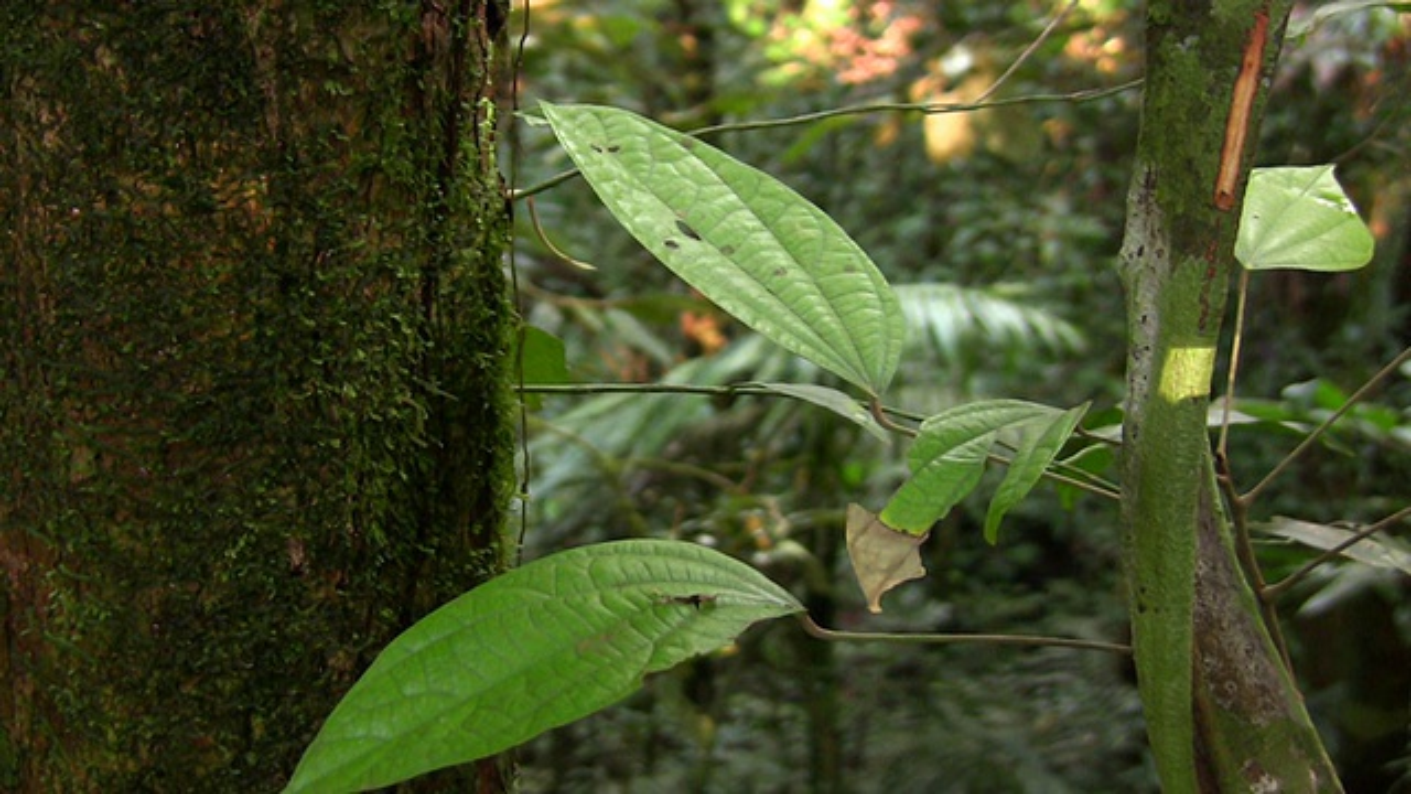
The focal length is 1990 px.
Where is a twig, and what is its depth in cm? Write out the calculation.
Location: (863, 111)
Edges: (510, 195), (1136, 80)
Size in the image = √((1136 - 510)² + (195 - 80)²) = 636 px
Physical size ≈ 20.7 cm
Depth = focal length × physical size / size in the image = 1990 × 20.7 / 636 = 64.8 cm
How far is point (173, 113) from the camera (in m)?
0.542
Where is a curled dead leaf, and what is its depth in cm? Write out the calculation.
Location: (880, 554)
Edges: (856, 506), (896, 585)
Size in the image = √((896 - 856)² + (585 - 506)²) = 89 px
Physical size ≈ 2.4 cm
Depth = focal length × physical size / size in the image = 1990 × 2.4 / 89 = 53.7 cm
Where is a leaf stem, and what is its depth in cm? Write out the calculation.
Location: (957, 640)
Edges: (799, 623), (1129, 649)
Size in the image = √((1129 - 799)² + (649 - 623)²) = 331 px
Physical size ≈ 9.2 cm
Depth = focal length × physical size / size in the image = 1990 × 9.2 / 331 = 55.3 cm
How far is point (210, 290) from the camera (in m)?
0.545
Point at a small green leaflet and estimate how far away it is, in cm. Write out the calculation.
Location: (741, 241)
Edges: (543, 104), (896, 356)
Size in the image = √((896 - 543)² + (356 - 104)²) = 434 px
Physical size ≈ 12.2 cm
Depth = focal length × physical size / size in the image = 1990 × 12.2 / 434 = 55.9 cm
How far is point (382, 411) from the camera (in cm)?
57.0
